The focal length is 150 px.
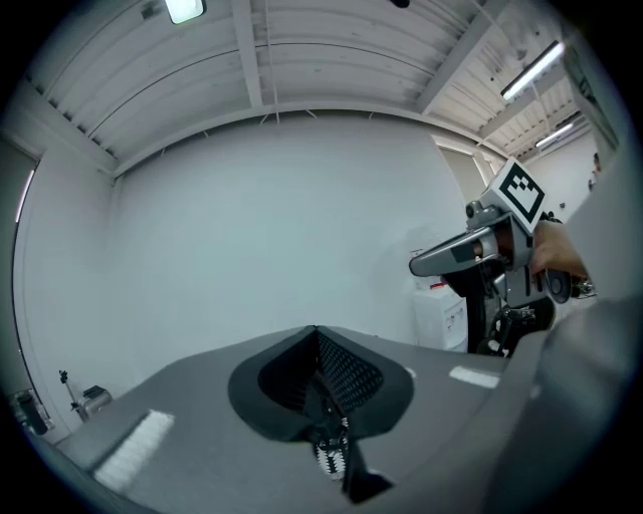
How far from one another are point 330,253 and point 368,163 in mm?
986

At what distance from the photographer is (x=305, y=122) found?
4.258 feet

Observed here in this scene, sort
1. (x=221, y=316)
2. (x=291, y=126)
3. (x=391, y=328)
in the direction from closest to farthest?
1. (x=221, y=316)
2. (x=391, y=328)
3. (x=291, y=126)

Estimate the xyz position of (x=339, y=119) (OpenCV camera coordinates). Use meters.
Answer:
(0.210, -1.521, 1.364)

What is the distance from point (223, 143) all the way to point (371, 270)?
1.84 m

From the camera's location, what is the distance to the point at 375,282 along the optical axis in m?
1.15

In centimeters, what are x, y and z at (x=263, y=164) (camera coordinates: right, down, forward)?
(-49.6, -80.1, 117.2)

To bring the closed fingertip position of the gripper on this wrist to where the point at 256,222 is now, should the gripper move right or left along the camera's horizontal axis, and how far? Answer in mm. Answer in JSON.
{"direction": "left", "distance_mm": 493}

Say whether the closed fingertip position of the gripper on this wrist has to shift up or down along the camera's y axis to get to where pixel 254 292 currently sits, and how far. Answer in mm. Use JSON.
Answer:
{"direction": "down", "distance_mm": 217}

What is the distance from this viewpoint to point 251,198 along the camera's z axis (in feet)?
3.66

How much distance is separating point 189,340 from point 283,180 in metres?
1.52

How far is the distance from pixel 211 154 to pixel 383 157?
1727mm

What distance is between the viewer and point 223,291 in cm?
98.9

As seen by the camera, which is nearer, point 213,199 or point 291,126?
point 213,199

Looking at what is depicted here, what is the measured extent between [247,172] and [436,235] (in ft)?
5.27

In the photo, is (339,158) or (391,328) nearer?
(391,328)

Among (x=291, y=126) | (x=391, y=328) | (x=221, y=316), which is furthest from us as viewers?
(x=291, y=126)

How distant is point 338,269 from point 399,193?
0.96 m

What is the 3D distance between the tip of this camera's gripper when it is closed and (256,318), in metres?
1.08

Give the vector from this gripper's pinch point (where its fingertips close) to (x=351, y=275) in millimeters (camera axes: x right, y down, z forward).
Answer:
(226, 103, 1021)

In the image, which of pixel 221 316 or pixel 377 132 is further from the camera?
pixel 377 132

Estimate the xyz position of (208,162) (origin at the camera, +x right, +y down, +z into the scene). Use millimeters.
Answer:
(-1057, -882, 1109)

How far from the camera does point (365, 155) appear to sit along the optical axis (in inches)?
52.10

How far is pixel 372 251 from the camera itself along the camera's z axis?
118.1 cm

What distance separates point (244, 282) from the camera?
1022 millimetres

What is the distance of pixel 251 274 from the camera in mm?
1037

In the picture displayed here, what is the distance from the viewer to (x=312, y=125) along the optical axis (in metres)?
1.30
